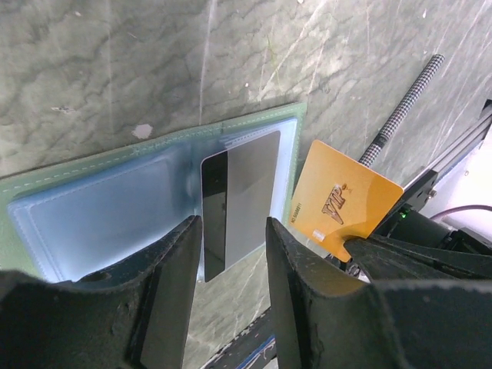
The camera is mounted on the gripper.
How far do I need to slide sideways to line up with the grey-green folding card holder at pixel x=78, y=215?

left 6.7 cm

